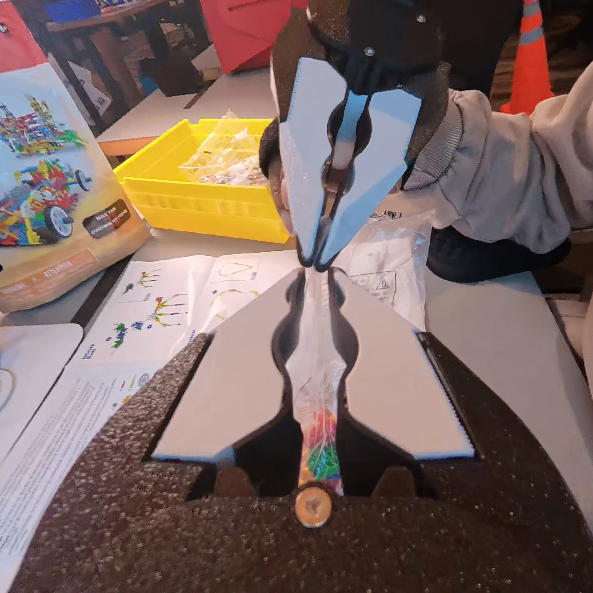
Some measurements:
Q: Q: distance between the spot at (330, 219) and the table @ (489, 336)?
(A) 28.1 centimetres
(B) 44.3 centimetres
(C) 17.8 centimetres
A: A
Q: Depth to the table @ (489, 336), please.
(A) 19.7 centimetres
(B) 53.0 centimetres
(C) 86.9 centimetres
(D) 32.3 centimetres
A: D
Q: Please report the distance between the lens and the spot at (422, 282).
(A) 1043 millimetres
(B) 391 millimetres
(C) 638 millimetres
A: B
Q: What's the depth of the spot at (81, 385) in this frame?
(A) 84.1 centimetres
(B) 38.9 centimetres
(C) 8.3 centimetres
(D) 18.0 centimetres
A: B
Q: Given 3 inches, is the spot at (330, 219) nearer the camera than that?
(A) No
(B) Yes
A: A
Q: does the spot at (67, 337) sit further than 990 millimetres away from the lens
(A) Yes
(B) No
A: B
